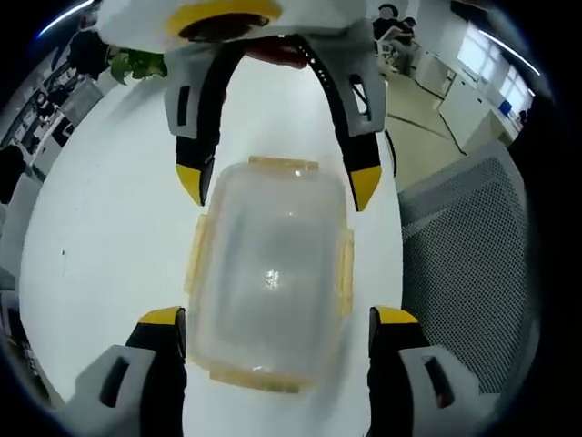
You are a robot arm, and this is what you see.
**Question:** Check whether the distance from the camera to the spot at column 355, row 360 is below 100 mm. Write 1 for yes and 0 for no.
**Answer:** 0

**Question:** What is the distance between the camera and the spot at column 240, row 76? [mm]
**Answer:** 370

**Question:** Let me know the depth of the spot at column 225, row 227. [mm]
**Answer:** 215

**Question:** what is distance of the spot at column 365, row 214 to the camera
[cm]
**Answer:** 23

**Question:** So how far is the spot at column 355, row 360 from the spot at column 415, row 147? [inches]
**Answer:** 76

